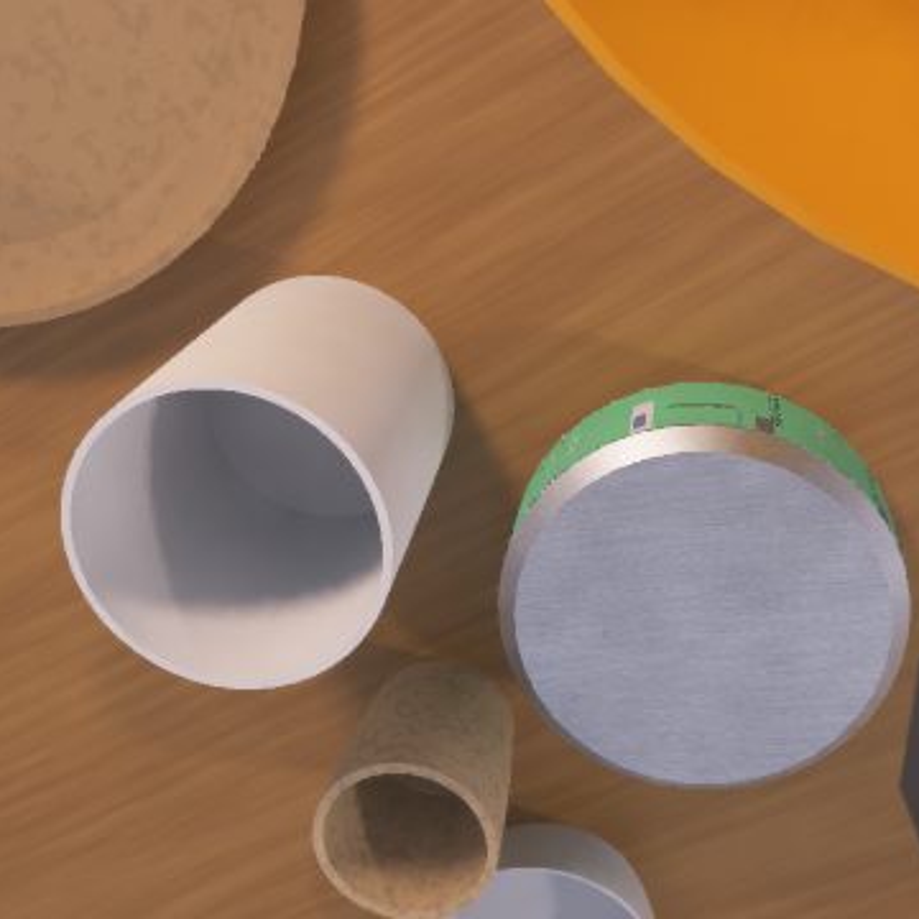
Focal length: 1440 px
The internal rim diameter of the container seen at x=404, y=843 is 3.6 centimeters.
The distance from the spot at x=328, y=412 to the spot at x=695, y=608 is 9.1 centimeters.
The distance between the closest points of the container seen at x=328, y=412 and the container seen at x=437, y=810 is 3.7 centimeters.
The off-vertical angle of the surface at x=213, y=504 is 1°.
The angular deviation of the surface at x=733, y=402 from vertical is 0°.
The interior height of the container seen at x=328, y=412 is 7.2 centimeters.
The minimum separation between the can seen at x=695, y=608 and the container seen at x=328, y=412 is 1.9 centimeters.
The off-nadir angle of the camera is 24°.
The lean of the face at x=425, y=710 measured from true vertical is 3°.
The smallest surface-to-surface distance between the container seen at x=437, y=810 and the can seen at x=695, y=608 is 1.6 centimeters.
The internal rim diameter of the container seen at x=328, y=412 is 5.7 centimeters.
